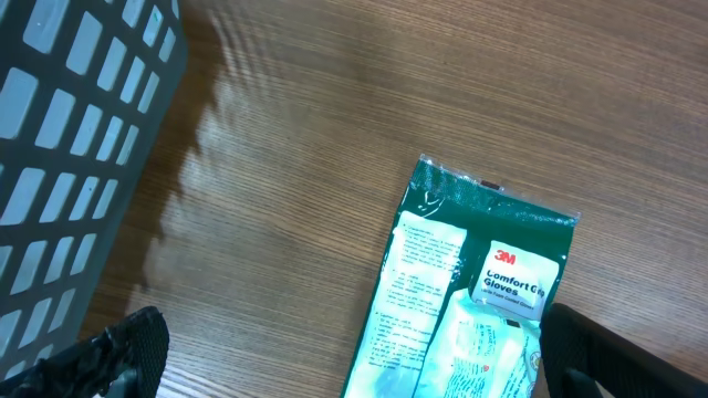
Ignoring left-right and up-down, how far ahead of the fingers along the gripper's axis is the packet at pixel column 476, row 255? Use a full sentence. The along-axis distance from the fingertips to the packet at pixel column 476, row 255 works out to 15.4 cm.
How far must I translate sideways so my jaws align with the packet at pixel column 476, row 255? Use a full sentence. Lining my fingers up with the packet at pixel column 476, row 255 takes a sideways move of 9.2 cm to the right.
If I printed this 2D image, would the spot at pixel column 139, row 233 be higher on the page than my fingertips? Yes.
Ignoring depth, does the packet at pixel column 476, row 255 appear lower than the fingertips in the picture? No.
